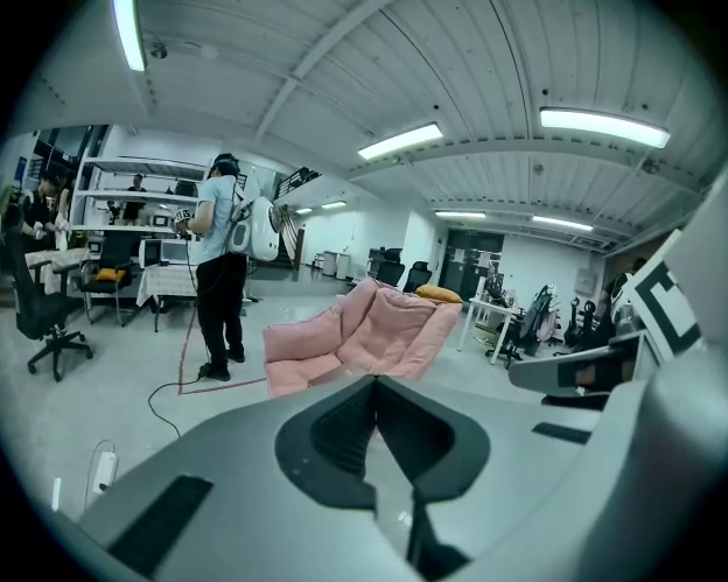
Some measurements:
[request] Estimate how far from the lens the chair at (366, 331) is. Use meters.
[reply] 0.94
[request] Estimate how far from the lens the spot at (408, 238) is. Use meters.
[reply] 3.99
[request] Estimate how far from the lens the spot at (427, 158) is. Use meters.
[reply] 2.21
